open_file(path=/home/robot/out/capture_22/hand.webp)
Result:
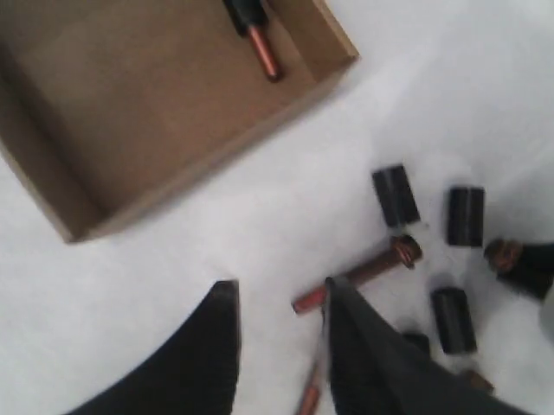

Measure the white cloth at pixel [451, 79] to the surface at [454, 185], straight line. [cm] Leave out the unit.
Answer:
6.2
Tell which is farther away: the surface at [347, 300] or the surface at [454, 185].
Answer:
surface at [454, 185]
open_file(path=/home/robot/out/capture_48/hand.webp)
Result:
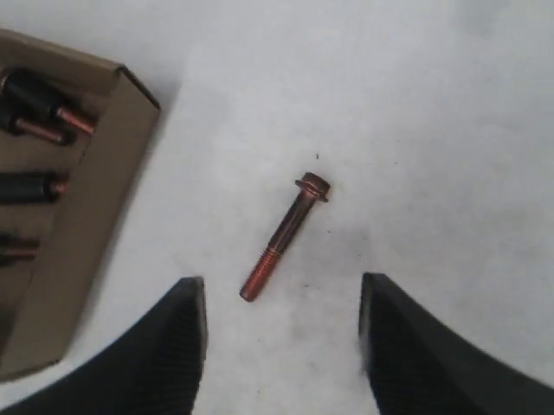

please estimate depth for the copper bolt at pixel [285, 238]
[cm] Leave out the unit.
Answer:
23.1
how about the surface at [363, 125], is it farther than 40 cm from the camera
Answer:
Nope
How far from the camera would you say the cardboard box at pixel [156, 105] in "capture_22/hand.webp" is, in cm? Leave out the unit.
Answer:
22.8
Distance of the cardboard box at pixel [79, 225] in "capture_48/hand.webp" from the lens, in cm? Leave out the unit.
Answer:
21.2
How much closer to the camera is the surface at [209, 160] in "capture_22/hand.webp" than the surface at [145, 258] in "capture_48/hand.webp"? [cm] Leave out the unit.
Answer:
4.6
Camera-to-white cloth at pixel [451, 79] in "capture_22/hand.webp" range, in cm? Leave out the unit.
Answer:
25.0
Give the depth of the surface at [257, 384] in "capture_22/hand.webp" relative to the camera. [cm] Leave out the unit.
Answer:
23.0
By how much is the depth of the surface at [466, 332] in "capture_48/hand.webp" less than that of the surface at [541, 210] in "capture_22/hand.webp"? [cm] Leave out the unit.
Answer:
3.5
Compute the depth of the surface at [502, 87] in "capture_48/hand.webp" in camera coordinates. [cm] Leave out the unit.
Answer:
25.2
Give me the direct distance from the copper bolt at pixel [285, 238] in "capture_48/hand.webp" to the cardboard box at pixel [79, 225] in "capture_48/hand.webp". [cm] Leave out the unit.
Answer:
10.4
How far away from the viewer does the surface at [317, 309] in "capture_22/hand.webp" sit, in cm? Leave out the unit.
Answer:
23.6
